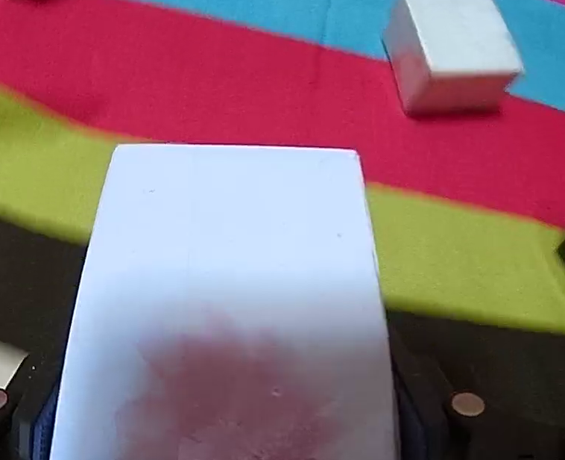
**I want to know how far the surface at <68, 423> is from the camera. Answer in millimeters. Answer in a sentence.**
The surface at <68, 423> sits 73 mm from the camera.

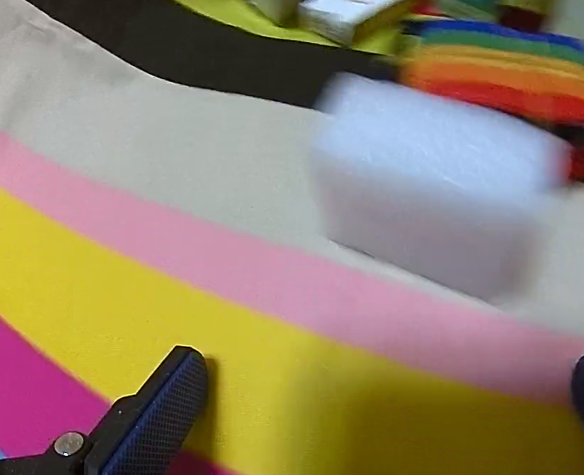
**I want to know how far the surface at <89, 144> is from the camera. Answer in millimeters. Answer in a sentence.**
The surface at <89, 144> sits 169 mm from the camera.

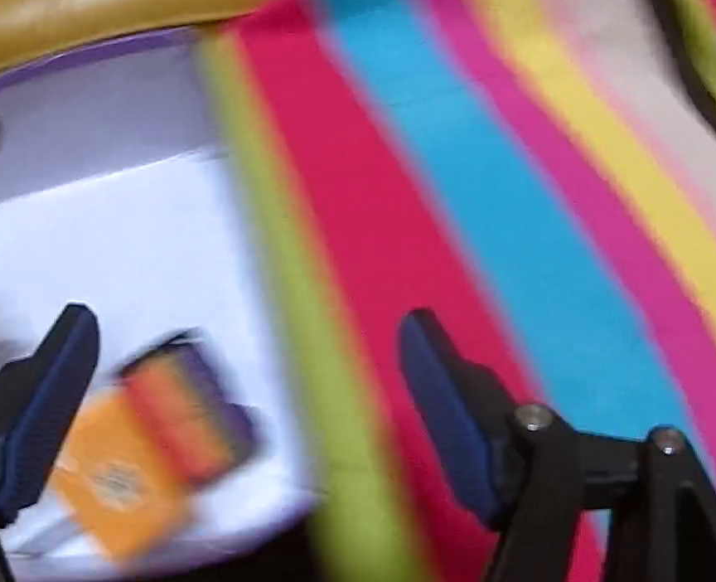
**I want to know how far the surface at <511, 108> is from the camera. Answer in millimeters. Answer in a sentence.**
The surface at <511, 108> sits 276 mm from the camera.

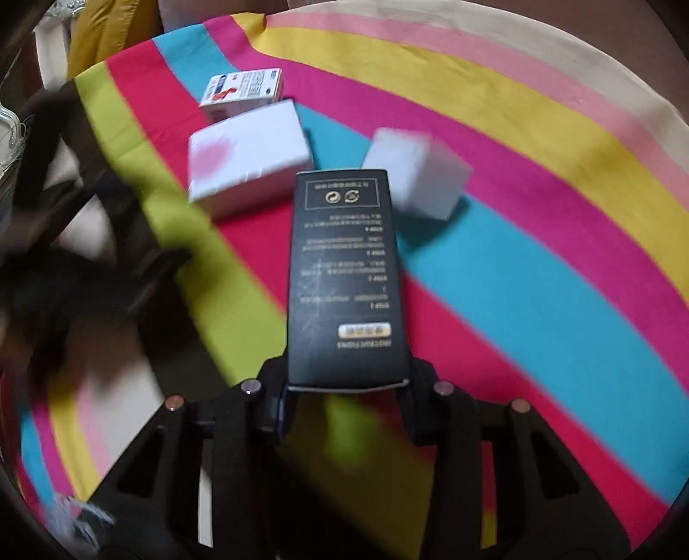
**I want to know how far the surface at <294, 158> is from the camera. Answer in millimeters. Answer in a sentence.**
The surface at <294, 158> sits 143 mm from the camera.

